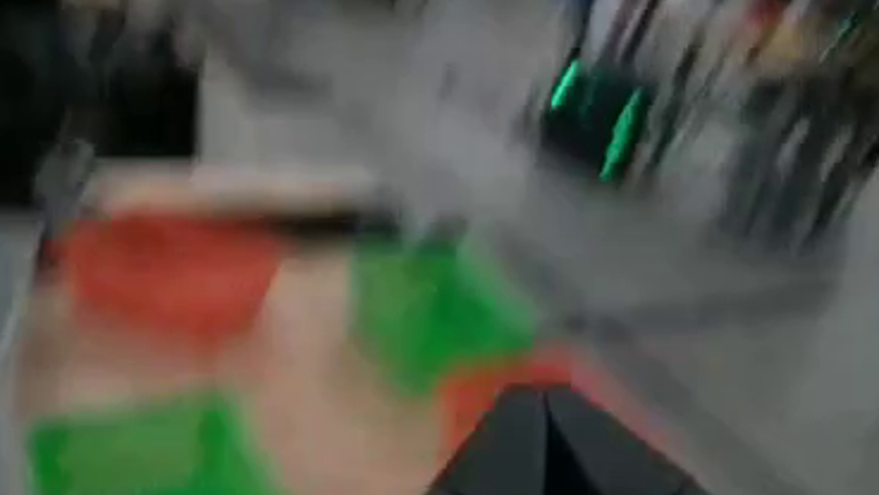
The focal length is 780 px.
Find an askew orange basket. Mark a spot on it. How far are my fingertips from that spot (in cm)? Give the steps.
Where the fingertips would meet: pixel (530, 441), depth ≈ 10.9 cm
Askew orange basket: pixel (173, 273), depth ≈ 61.3 cm
Forward = object depth - fingertip depth = 61.3 - 10.9 = 50.4 cm
Right of the fingertips ≈ -23.5 cm
Down from the fingertips ≈ -4.7 cm
Total distance = √(forward² + right² + down²) = √(50.4² + (-23.5)² + (-4.7)²) = 55.8 cm
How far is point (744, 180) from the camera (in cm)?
322.3
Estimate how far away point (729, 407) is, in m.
2.039
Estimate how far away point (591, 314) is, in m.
2.315
